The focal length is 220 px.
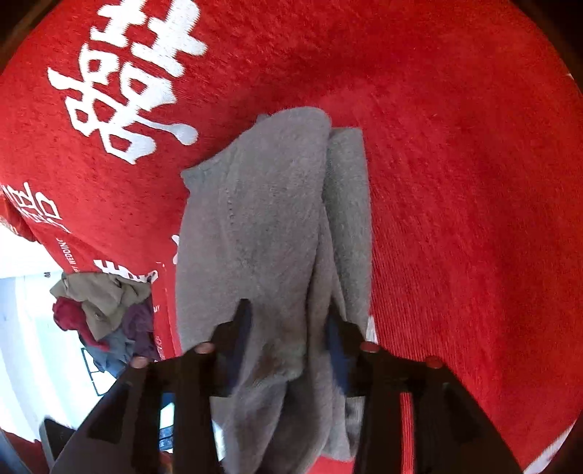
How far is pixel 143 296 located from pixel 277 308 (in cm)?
94.0

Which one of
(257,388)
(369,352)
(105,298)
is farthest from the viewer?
(105,298)

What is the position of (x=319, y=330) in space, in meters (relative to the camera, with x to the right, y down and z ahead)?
(0.018, 0.044, 0.115)

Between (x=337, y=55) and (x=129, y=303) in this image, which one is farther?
(x=129, y=303)

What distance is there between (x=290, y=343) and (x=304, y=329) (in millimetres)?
11

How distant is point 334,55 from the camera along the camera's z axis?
124 mm

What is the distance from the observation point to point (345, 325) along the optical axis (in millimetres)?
102

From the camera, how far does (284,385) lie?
0.115 m

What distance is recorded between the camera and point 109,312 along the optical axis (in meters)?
0.738

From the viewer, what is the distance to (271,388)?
11.3cm

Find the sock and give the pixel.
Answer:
[270,226]

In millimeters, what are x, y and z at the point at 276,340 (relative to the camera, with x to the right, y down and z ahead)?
(-6, 51, 118)

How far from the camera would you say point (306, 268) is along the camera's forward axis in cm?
12.1

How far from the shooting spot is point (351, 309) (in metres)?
0.130

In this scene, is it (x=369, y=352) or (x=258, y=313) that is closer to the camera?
(x=369, y=352)

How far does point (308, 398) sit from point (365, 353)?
0.185 feet

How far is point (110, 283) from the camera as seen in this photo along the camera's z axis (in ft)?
2.380
